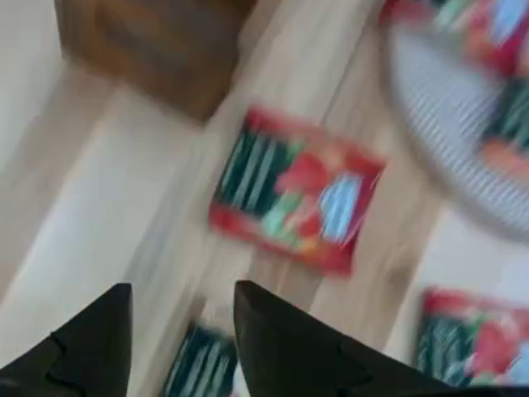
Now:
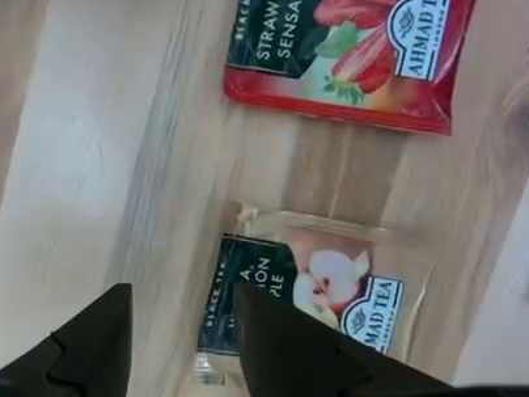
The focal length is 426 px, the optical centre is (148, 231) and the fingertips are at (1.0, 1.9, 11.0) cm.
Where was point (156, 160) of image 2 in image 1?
[150, 256]
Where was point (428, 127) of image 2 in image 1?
[338, 271]
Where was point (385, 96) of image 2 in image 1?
[313, 245]
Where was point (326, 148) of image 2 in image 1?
[270, 272]
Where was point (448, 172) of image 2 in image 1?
[347, 306]
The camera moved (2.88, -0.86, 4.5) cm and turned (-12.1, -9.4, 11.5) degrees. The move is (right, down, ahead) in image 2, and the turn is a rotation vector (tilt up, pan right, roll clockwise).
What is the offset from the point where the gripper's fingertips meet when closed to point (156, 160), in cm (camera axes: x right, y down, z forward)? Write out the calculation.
Same point in image 1: (150, 256)
Lens distortion: small
With the camera's turn undone = (150, 256) rotated by (12.1, 9.4, -11.5) degrees = (217, 157)
Disparity in x = 217 - 156 = 61 px
Pixels from centre = 217 - 148 = 69 px
Depth = (focal length * move right - pixels from centre * move ahead) / disparity = (426 * 2.88 - 69 * 4.5) / 61 = (1226.88 - 310.5) / 61 = 916.38 / 61 = 15.0 cm
Right of the camera = (x - centre x) * depth / focal length = (156 - 148) * 15.0 / 426 = 0.3 cm
Down from the camera = (y - centre y) * depth / focal length = (160 - 231) * 15.0 / 426 = -2.5 cm
Offset = (right, down, depth) - fingertips = (0.3, -2.5, 15.0) - (1.0, 1.9, 11.0) = (-0.7, -4.4, 4.0) cm
Between the fingers? no
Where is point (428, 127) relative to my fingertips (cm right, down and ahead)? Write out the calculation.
Same point in image 1: (338, 271)
Lens distortion: small
With the camera's turn undone = (338, 271) rotated by (12.1, 9.4, -11.5) degrees = (427, 130)
Disparity in y = 130 - 127 = 3 px, too small to triangulate
Depth by eye: about 13.6 cm
Right of the camera: about 9.1 cm
Down from the camera: about -3.3 cm
Offset = (right, down, depth) - fingertips = (9.1, -3.3, 13.6) - (1.0, 1.9, 11.0) = (8.1, -5.2, 2.6) cm
Between the fingers? no
